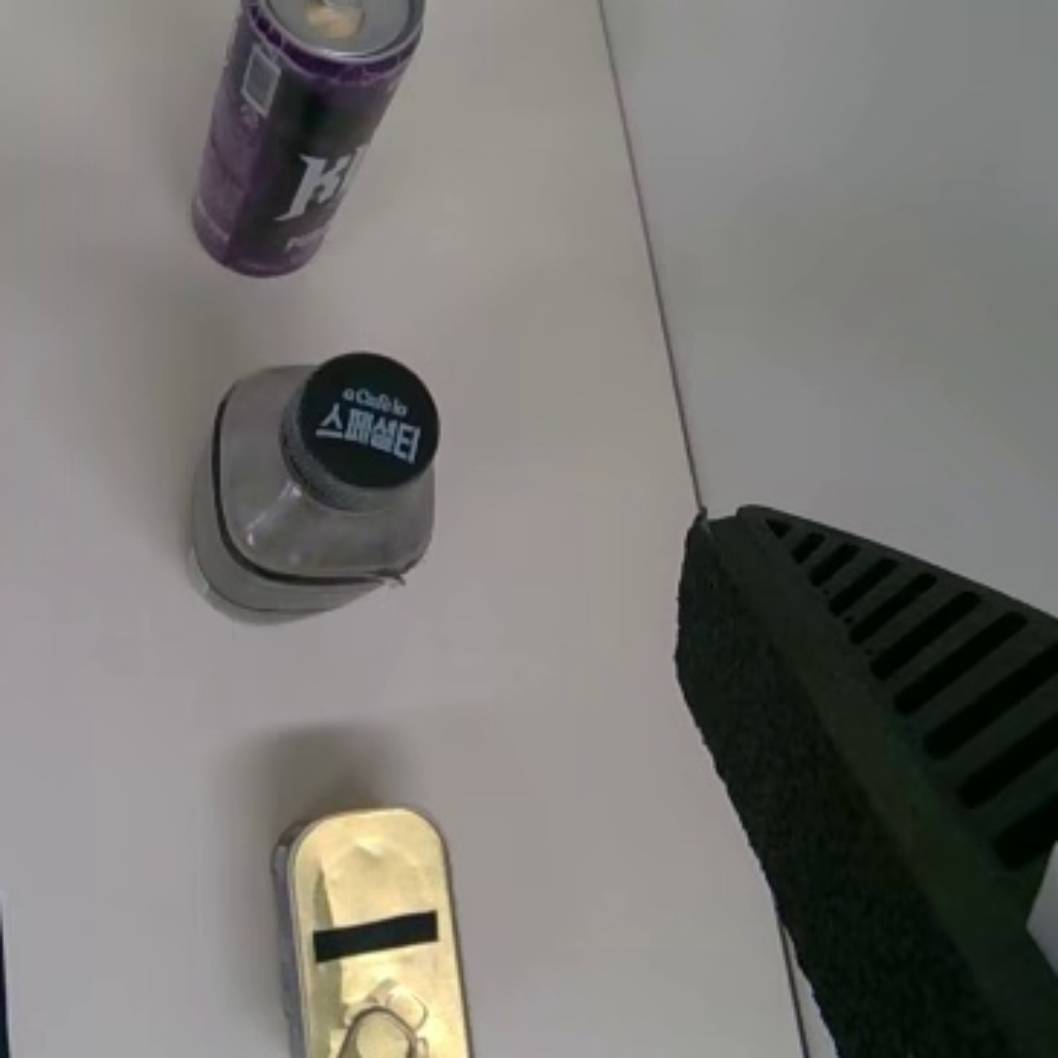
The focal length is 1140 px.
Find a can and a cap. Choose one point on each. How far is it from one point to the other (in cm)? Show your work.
Can: at (328, 24), depth ≈ 34.6 cm
Cap: at (360, 436), depth ≈ 29.6 cm
Difference across the image ≈ 12.7 cm
Depth difference = 34.6 - 29.6 = 5.0 cm
Total distance = sqrt(difference across the image^2 + depth difference^2) = sqrt(12.7^2 + 5.0^2) = 13.6 cm
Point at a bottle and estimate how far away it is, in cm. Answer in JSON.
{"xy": [317, 485], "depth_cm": 29.9}
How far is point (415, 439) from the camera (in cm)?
30.0
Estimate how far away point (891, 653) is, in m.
0.088
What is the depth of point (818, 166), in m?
0.431
